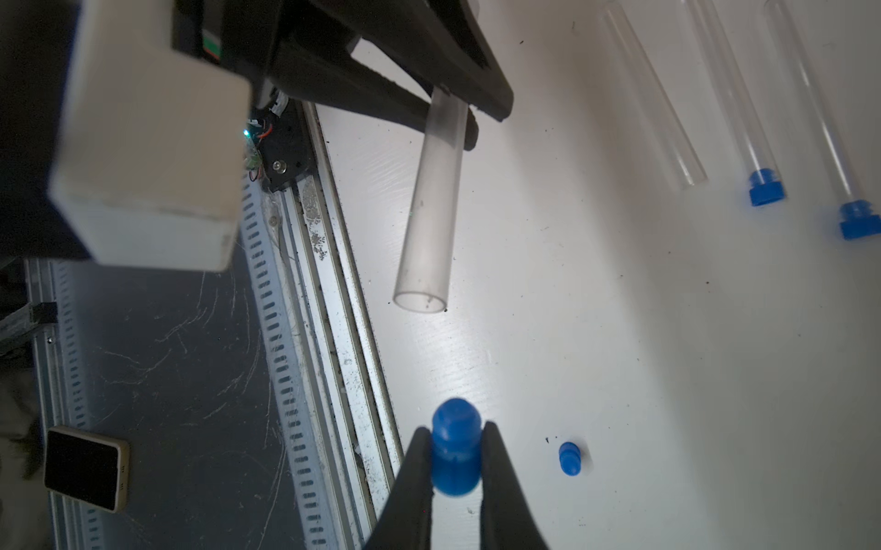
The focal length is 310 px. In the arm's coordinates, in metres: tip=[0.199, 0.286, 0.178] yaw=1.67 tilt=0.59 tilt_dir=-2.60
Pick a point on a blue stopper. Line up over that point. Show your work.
Blue stopper: at (457, 432)
Where the gripper would land: (449, 445)
Gap right in the image ≈ 0.005 m
Gap up in the image ≈ 0.009 m
Image right, in the arm's axes = (cos(yaw), sin(yaw)) = (cos(1.67), sin(1.67)) = (-0.099, 0.995)
Image up, in the arm's axes = (-sin(yaw), cos(yaw)) = (-0.995, -0.099)
Move = gap right * image right + gap up * image up = 0.005 * (-0.099, 0.995) + 0.009 * (-0.995, -0.099) = (-0.009, 0.004) m
Target = tip + move = (0.199, 0.286) + (-0.009, 0.004) = (0.190, 0.290) m
Length of the move = sqrt((-0.009)^2 + 0.004^2) = 0.010 m
Lined up to begin with (within 0.02 m)? 0.010 < 0.02, so yes
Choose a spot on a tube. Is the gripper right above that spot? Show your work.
Tube: at (766, 186)
Where the gripper would land: (449, 445)
Gap right in the image ≈ 0.173 m
Gap up in the image ≈ 0.110 m
Image right, in the arm's axes = (cos(yaw), sin(yaw)) = (cos(1.67), sin(1.67)) = (-0.099, 0.995)
Image up, in the arm's axes = (-sin(yaw), cos(yaw)) = (-0.995, -0.099)
Move = gap right * image right + gap up * image up = 0.173 * (-0.099, 0.995) + 0.110 * (-0.995, -0.099) = (-0.127, 0.161) m
Target = tip + move = (0.199, 0.286) + (-0.127, 0.161) = (0.072, 0.447) m
Length of the move = sqrt((-0.127)^2 + 0.161^2) = 0.205 m
Lined up (within 0.02 m)? 0.205 >= 0.02, so no
